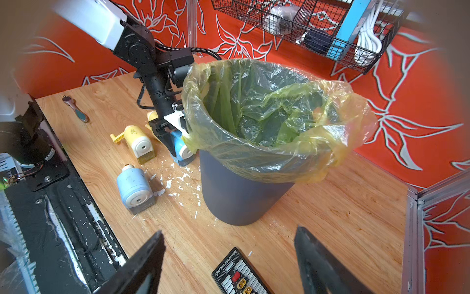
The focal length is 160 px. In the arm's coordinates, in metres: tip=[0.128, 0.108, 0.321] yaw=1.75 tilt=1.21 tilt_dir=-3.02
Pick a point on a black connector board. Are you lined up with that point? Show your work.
Black connector board: at (235, 277)
Going straight down, the gripper lands at: (208, 286)
Gap right in the picture ≈ 0.052 m
Gap up in the picture ≈ 0.012 m
Picture right, in the arm's axes = (cos(yaw), sin(yaw)) = (cos(1.75), sin(1.75)) = (-0.178, 0.984)
Picture up, in the arm's axes = (-sin(yaw), cos(yaw)) = (-0.984, -0.178)
Move = gap right * picture right + gap up * picture up = 0.052 * (-0.178, 0.984) + 0.012 * (-0.984, -0.178) = (-0.021, 0.049) m
Target = tip + move = (0.128, 0.108) + (-0.021, 0.049) = (0.107, 0.157) m
Length of the move = sqrt((-0.021)^2 + 0.049^2) = 0.053 m
Lined up (within 0.02 m)? 0.053 >= 0.02, so no
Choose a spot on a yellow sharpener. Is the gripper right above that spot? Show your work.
Yellow sharpener: at (139, 143)
Going straight down, the gripper lands at: (208, 286)
Gap right in the picture ≈ -0.199 m
Gap up in the picture ≈ 0.253 m
Picture right, in the arm's axes = (cos(yaw), sin(yaw)) = (cos(1.75), sin(1.75)) = (-0.178, 0.984)
Picture up, in the arm's axes = (-sin(yaw), cos(yaw)) = (-0.984, -0.178)
Move = gap right * picture right + gap up * picture up = -0.199 * (-0.178, 0.984) + 0.253 * (-0.984, -0.178) = (-0.214, -0.241) m
Target = tip + move = (0.128, 0.108) + (-0.214, -0.241) = (-0.086, -0.133) m
Length of the move = sqrt((-0.214)^2 + (-0.241)^2) = 0.322 m
Lined up (within 0.02 m)? 0.322 >= 0.02, so no
